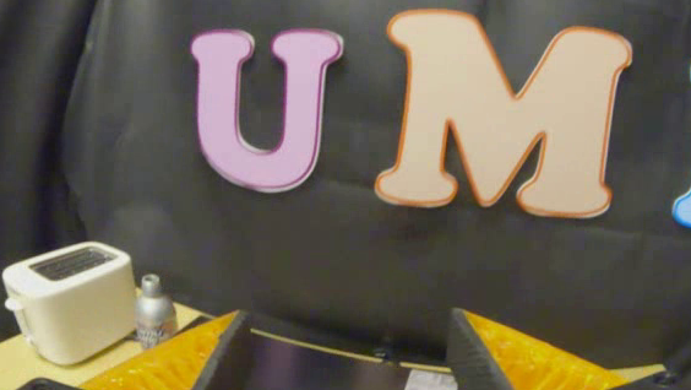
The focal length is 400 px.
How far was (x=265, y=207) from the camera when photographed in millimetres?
680

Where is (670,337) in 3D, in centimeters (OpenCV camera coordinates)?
(58.2, 32.1, 50.5)

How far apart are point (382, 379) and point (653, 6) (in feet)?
2.427

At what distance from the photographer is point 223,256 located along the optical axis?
2.417 ft

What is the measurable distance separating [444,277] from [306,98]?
38.6cm

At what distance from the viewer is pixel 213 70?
2.119 ft

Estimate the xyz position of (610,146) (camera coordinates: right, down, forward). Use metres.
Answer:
(0.379, -0.070, 0.482)

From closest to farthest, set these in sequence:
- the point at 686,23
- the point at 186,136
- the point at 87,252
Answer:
the point at 686,23 → the point at 87,252 → the point at 186,136

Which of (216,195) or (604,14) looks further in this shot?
(216,195)

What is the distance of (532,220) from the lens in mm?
546

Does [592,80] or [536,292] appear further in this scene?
[536,292]

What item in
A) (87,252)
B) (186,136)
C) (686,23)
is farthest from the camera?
(186,136)

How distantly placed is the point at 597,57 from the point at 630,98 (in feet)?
0.279

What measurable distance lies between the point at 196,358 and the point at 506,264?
552 mm

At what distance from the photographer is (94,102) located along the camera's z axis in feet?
2.348

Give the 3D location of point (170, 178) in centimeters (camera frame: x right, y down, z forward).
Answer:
(-34.0, -3.1, 73.2)

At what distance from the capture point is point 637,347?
0.528m

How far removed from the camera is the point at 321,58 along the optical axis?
22.56 inches

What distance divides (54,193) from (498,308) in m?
0.934

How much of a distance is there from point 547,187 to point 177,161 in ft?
2.110

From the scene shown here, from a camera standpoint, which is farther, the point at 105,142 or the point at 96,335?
the point at 105,142

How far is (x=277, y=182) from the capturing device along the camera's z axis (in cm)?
66.3

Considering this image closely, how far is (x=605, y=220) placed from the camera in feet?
1.671
